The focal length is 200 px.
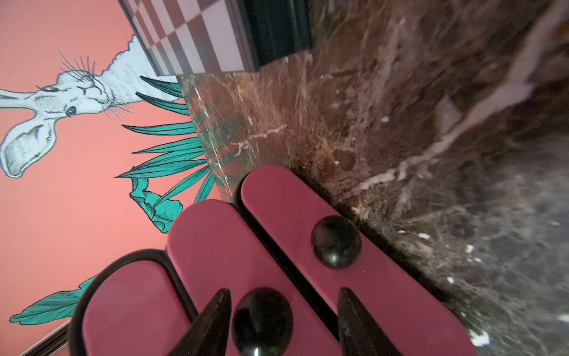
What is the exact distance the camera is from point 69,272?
501mm

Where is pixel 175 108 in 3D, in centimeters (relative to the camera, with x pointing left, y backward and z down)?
(22.2, -41.6, -14.5)

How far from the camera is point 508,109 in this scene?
64mm

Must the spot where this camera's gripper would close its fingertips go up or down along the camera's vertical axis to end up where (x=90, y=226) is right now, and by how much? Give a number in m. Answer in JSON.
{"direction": "down", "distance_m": 0.042}

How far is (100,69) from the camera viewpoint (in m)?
0.310

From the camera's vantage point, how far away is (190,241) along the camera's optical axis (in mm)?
132

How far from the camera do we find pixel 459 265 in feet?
0.344

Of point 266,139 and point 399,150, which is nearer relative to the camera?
point 399,150

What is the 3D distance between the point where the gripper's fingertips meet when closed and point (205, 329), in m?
0.039

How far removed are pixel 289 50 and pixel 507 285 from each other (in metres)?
0.150

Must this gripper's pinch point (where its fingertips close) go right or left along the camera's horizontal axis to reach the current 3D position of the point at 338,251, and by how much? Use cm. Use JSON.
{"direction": "right", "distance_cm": 3.2}

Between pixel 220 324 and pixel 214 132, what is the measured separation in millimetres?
301

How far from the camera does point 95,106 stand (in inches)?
13.20

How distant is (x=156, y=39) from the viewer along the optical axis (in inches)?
7.60

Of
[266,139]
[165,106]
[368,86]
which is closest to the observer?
[368,86]

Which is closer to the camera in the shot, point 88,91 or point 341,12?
point 341,12

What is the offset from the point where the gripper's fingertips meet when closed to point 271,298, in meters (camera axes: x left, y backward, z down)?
(0.006, -0.006, 0.004)

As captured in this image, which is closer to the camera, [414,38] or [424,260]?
[414,38]

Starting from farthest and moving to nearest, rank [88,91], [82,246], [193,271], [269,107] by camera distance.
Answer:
[82,246] → [88,91] → [269,107] → [193,271]

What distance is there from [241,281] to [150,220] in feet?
1.858

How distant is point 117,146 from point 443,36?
0.501 meters

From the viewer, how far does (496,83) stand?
0.063 metres

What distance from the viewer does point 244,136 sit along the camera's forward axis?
0.243 metres

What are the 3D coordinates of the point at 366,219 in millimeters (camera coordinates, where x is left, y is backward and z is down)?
(-62, -145, 24)

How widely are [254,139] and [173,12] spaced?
11.9cm

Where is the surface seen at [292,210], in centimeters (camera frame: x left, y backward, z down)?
(-0.8, -15.0, 1.9)

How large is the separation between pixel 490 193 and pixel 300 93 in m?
0.107
